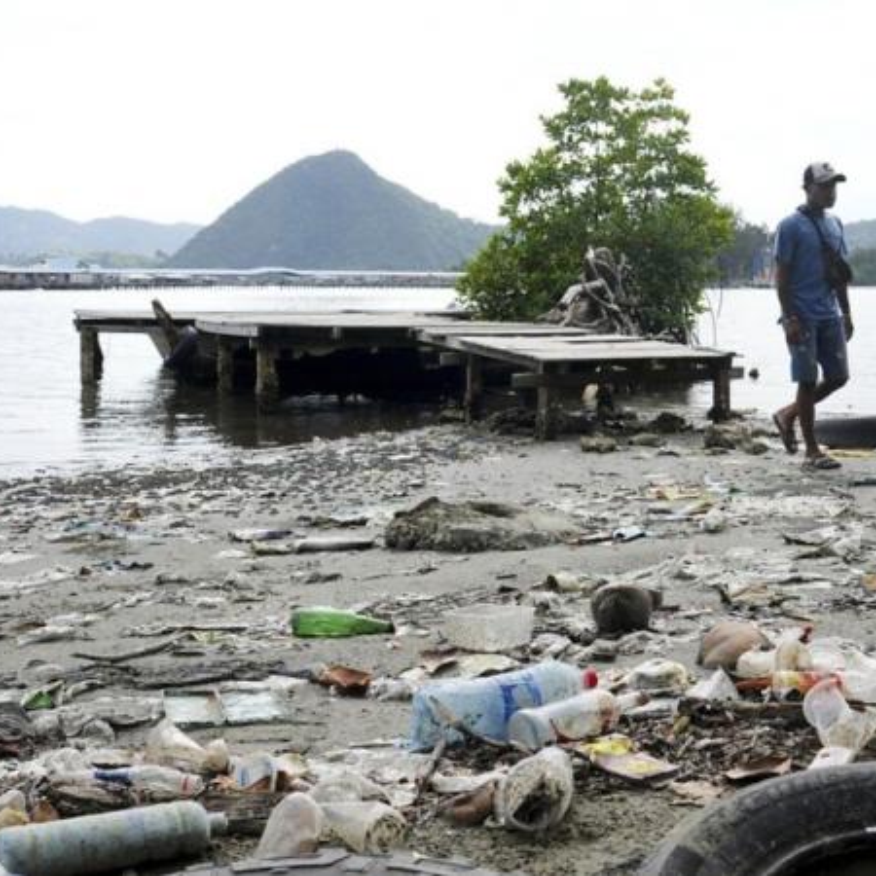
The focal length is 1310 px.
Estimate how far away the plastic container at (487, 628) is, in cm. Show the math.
Edge pixels: (440, 627), (534, 627)
Real span ≈ 34.6 cm
Apparent span = 534 - 440 = 94 px
Distance = focal length × real span / apparent span = 1310 × 34.6 / 94 = 482.2 cm
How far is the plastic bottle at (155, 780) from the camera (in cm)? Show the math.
Edge pixels: (94, 770), (202, 791)
Real span ≈ 28.1 cm
Apparent span = √((202 - 94)² + (791 - 770)²) = 110 px
Distance = focal length × real span / apparent span = 1310 × 28.1 / 110 = 334.6 cm
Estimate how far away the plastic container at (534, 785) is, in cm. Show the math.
Edge pixels: (542, 748), (542, 832)
Real span ≈ 19.5 cm
Apparent span = 832 - 748 = 84 px
Distance = focal length × real span / apparent span = 1310 × 19.5 / 84 = 304.1 cm
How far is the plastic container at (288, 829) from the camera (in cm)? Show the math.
Edge pixels: (264, 827), (324, 827)
Real span ≈ 13.3 cm
Apparent span = 324 - 264 = 60 px
Distance = focal length × real span / apparent span = 1310 × 13.3 / 60 = 290.4 cm
